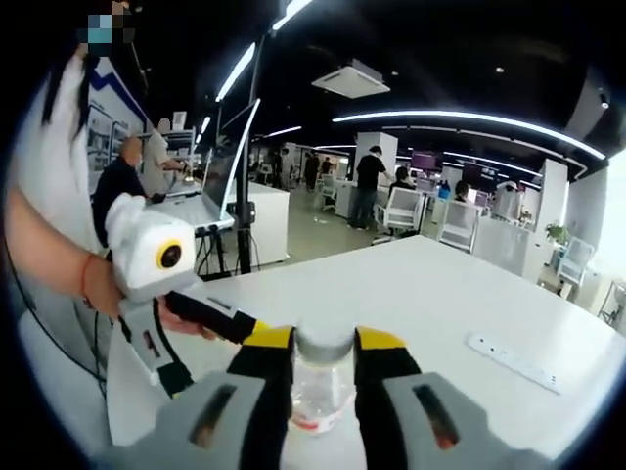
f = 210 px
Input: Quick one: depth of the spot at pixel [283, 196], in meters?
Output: 1.90 m.
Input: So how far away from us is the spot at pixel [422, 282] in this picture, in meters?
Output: 0.51 m.
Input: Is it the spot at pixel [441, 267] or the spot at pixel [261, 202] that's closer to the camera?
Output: The spot at pixel [441, 267].
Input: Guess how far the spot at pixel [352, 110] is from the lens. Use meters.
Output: 4.27 m.
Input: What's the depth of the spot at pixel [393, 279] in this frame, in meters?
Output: 0.52 m.
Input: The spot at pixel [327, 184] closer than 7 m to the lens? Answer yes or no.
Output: Yes.
